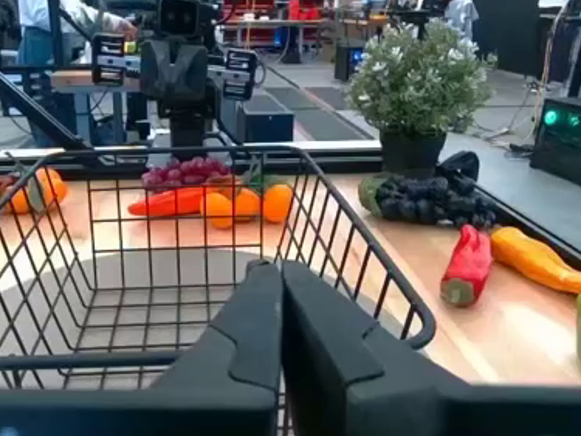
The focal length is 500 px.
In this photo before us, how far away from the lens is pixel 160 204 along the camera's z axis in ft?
1.956

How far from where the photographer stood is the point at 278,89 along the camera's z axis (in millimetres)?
4454

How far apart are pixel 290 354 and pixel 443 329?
355 millimetres

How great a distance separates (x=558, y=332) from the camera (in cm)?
42.4

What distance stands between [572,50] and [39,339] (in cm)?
427.6

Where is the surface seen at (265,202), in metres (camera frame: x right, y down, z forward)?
(-0.031, -0.019, 0.594)

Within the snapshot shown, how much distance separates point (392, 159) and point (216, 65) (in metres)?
0.277

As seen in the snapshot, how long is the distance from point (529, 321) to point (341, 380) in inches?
16.44

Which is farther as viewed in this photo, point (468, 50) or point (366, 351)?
point (468, 50)

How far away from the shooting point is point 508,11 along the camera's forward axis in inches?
181.75

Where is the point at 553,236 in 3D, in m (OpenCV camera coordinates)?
(0.272, 0.019, 0.562)

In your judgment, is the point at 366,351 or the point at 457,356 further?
the point at 457,356

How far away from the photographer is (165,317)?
409 millimetres

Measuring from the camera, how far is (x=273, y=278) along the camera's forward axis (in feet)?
0.323

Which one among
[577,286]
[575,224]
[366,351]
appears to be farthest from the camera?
[575,224]

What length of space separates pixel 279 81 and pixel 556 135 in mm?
2273

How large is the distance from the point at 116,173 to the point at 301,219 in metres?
0.305

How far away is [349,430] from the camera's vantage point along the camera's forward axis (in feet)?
0.212

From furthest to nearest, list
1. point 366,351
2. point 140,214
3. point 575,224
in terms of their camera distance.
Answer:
point 575,224 → point 140,214 → point 366,351

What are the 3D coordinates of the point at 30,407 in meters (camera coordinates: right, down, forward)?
(-0.018, 0.013, 0.032)

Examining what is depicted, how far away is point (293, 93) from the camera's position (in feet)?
14.184

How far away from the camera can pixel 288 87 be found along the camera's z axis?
4.512 metres

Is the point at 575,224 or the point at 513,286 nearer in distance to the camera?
the point at 513,286
